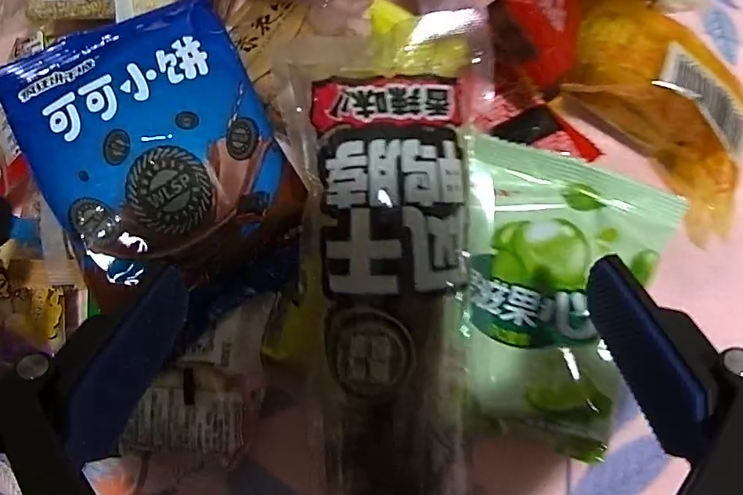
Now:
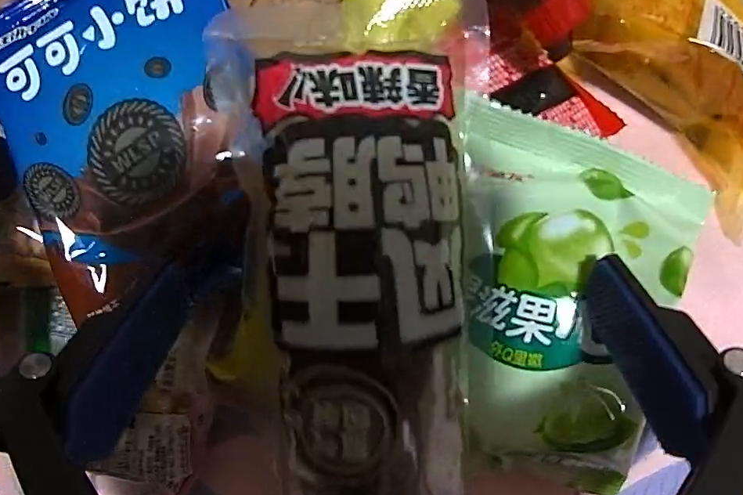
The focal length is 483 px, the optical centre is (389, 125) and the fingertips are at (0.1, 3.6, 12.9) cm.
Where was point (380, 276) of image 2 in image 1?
[401, 241]
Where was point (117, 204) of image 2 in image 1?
[153, 233]
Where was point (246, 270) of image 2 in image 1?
[300, 257]
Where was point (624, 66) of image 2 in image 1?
[603, 103]
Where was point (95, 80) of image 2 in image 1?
[132, 127]
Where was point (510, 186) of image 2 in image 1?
[502, 199]
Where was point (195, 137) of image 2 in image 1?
[220, 180]
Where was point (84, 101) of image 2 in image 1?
[122, 145]
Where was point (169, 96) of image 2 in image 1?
[197, 145]
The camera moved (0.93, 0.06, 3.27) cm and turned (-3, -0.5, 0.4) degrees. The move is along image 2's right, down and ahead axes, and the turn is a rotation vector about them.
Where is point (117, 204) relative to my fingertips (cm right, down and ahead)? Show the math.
In image 1: (153, 233)
Lens distortion: too large to triangulate
Estimated depth ≈ 11.5 cm
Right of the camera ≈ -7.4 cm
Down from the camera ≈ 2.1 cm
Offset = (right, down, depth) − fingertips = (-7.4, 2.1, 11.5) − (0.1, 3.6, 12.9) = (-7.5, -1.5, -1.4) cm
Would the fingertips close on that exact spot? no
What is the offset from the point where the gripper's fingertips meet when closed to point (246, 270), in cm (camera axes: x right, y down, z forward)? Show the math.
In image 1: (300, 257)
Lens distortion: small
Corrected for the turn = (300, 257) rotated by (3, 0.5, -0.4) degrees = (306, 231)
Shift in x = 306 − 246 = 60 px
Pixels from centre = 306 − 389 = -83 px
Depth = (focal length × move right − pixels from centre × move ahead) ÷ shift = (483 × 0.93 − (-83) × 3.27) ÷ 60 = (449.19 − (-271.41)) ÷ 60 = 720.6 ÷ 60 = 12.0 cm
Right of the camera ≈ -3.8 cm
Down from the camera ≈ 3.9 cm
Offset = (right, down, depth) − fingertips = (-3.8, 3.9, 12.0) − (0.1, 3.6, 12.9) = (-3.9, 0.3, -0.9) cm
Would the fingertips close on that exact spot? maybe
